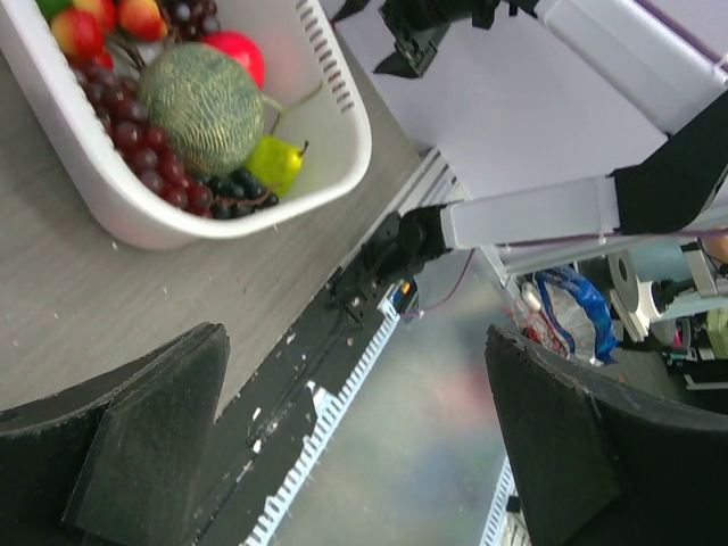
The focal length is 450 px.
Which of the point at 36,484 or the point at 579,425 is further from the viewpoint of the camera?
the point at 579,425

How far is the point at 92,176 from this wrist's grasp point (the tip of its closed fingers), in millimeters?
302

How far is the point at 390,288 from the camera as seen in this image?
670 mm

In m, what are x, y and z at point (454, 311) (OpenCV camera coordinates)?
(0.154, 0.061, 0.769)

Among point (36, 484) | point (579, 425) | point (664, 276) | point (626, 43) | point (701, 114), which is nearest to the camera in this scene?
point (36, 484)

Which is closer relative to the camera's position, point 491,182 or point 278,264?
point 278,264

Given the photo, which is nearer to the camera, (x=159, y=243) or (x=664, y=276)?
(x=159, y=243)

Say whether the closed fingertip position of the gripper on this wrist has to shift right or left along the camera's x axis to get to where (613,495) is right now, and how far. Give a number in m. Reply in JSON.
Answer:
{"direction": "right", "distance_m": 0.045}

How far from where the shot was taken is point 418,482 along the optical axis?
61.9 cm

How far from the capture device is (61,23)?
14.34 inches

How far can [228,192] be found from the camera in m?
0.44

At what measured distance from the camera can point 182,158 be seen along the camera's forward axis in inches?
14.56

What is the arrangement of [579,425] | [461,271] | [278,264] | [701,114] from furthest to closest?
[461,271]
[278,264]
[701,114]
[579,425]

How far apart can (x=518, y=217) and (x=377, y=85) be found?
1.500 feet

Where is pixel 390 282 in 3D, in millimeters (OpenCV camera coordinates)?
(37, 10, 639)

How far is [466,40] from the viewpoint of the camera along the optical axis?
0.70 meters

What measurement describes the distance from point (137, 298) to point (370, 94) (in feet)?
1.68

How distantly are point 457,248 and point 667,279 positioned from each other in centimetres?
109.4

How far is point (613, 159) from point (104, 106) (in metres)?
0.71

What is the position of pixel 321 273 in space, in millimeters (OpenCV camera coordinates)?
(-57, -2, 586)

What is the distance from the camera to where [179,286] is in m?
0.45

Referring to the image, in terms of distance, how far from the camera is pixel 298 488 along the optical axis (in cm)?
49.3

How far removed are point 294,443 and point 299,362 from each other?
0.298ft

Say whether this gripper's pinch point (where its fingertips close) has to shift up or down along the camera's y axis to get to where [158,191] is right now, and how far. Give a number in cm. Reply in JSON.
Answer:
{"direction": "up", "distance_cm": 8.4}

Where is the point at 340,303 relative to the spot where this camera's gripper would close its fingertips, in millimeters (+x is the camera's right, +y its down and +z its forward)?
(-29, 18, 441)

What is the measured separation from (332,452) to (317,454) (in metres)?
0.02

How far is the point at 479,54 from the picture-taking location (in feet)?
2.30
